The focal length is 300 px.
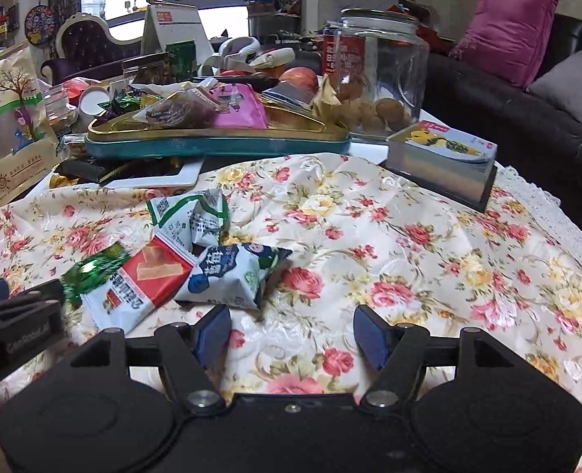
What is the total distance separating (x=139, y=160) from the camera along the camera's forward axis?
0.294m

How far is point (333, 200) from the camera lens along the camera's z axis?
0.252m

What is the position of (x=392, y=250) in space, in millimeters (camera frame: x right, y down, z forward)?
(72, 10, 208)

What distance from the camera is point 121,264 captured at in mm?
184

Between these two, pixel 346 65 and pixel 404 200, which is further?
pixel 346 65

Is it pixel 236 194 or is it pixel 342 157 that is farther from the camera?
pixel 342 157

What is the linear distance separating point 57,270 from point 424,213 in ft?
1.012

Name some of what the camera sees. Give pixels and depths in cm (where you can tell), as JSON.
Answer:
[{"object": "green-and-white packet", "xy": [194, 218], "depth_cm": 19.6}, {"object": "glass jar", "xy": [381, 71]}, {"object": "red-and-white packet", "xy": [141, 284], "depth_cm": 16.9}, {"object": "green candy", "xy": [92, 269], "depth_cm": 17.7}, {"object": "blue-and-white packet", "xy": [234, 275], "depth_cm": 15.5}, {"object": "card box", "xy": [442, 161], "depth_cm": 26.7}]

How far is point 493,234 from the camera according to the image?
0.727ft

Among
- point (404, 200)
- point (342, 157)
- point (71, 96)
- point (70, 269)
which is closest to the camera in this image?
point (70, 269)

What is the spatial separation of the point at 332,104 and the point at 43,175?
1.237 feet

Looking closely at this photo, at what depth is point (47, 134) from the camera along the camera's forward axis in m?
0.304

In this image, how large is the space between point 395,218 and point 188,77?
44.6 cm

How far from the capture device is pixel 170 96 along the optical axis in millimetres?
248

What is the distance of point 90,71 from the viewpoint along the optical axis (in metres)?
1.653

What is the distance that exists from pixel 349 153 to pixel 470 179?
0.490ft

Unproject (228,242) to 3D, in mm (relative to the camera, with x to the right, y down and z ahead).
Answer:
(-45, 4, 216)

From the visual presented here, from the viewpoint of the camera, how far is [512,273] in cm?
18.4
